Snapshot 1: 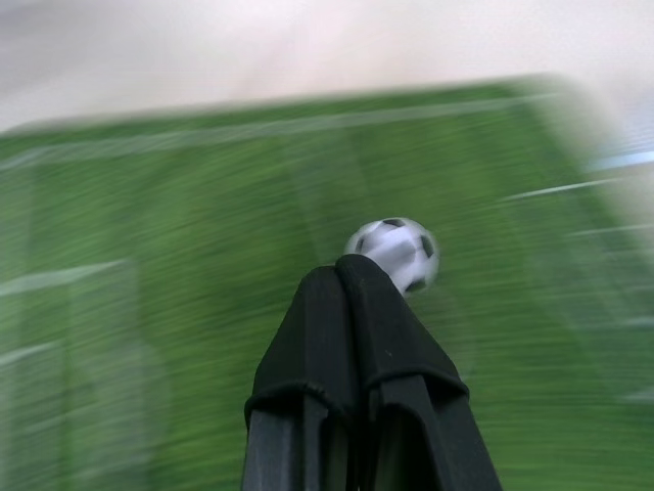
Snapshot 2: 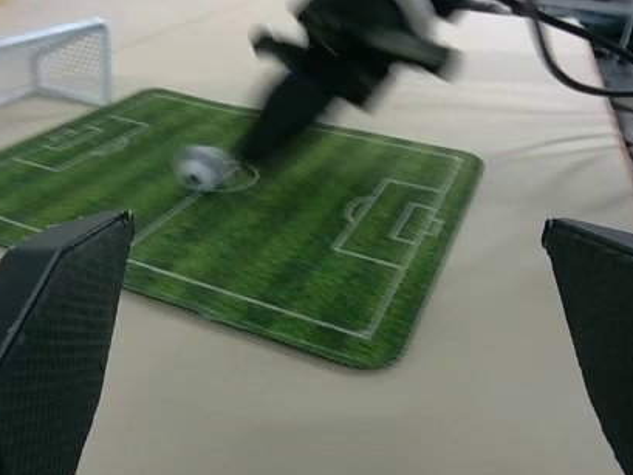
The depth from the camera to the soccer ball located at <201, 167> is 11.5 inches.
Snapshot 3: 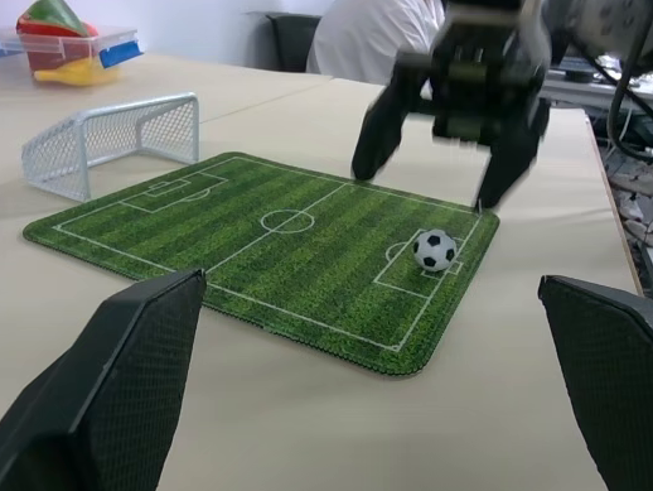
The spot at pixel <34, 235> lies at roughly 11.1 inches from the camera.
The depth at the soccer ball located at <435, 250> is 10.4 inches.
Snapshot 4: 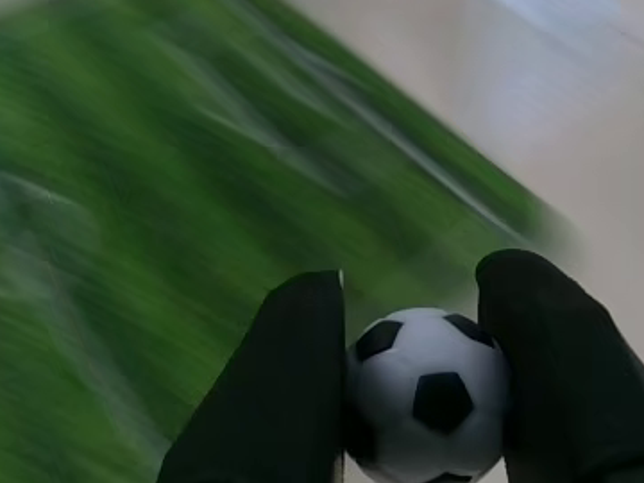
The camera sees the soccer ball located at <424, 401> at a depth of 3.0 inches.
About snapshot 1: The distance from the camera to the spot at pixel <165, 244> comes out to 5.5 inches.
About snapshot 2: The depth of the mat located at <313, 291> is 9.1 inches.
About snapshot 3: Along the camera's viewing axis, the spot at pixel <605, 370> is 3.0 inches out.
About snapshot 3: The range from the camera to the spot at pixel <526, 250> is 11.8 inches.
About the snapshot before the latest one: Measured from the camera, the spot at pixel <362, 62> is 45.4 inches away.
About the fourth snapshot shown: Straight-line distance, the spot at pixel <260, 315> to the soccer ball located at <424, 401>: 0.8 inches.
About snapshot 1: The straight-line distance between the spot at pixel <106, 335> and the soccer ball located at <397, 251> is 3.6 inches.
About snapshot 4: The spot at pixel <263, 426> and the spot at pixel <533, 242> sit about 5.8 inches from each other.
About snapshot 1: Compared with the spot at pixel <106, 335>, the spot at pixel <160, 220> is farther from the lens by 0.9 inches.
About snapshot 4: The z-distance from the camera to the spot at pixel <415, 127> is 8.7 inches.
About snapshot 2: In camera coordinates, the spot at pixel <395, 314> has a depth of 8.7 inches.
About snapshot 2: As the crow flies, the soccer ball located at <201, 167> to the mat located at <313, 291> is 3.9 inches.
